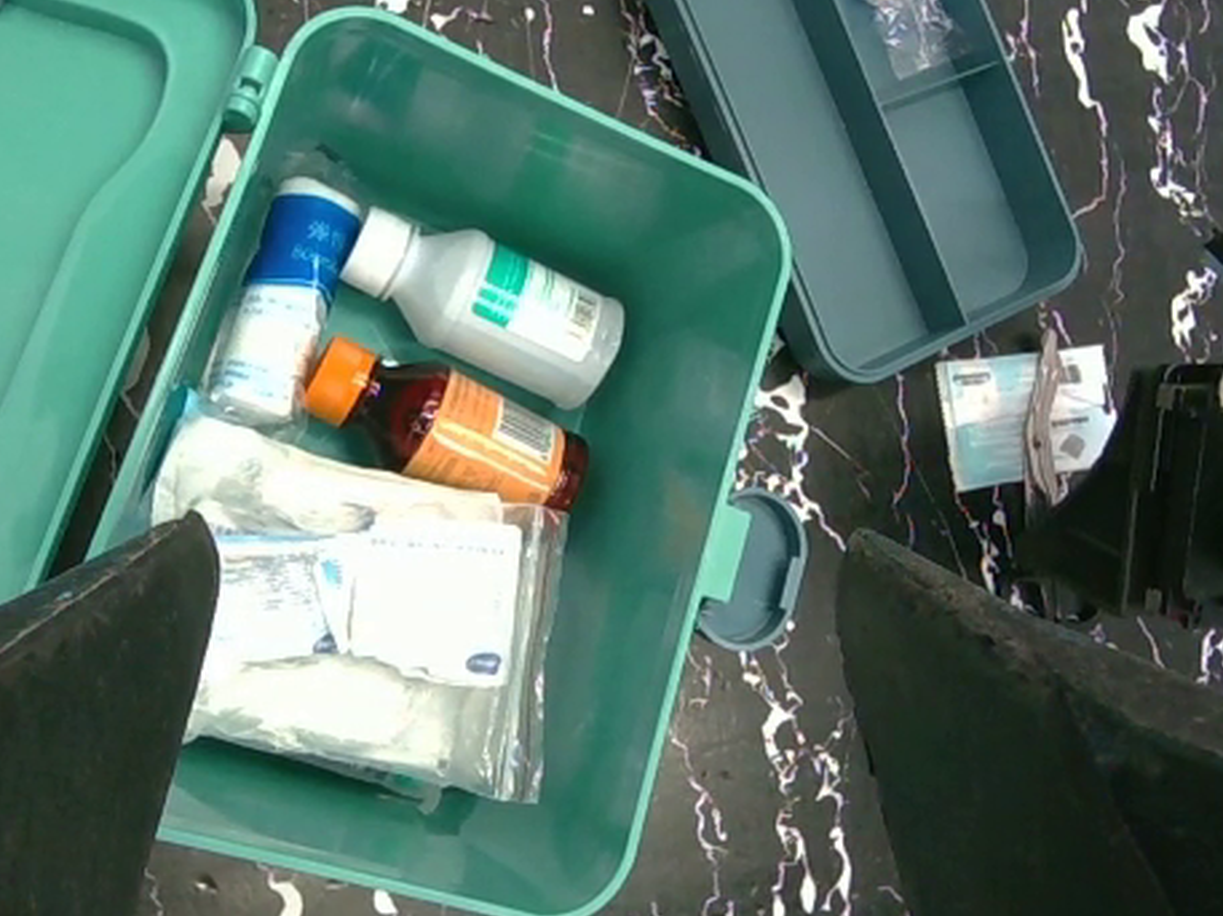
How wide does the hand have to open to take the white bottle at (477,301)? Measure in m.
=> 0.041 metres
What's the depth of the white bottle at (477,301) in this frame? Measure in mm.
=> 363 millimetres
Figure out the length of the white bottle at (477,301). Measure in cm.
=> 9.9 centimetres
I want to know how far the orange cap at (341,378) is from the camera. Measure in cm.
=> 35.4 centimetres
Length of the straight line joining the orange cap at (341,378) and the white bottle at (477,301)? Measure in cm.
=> 5.4 centimetres
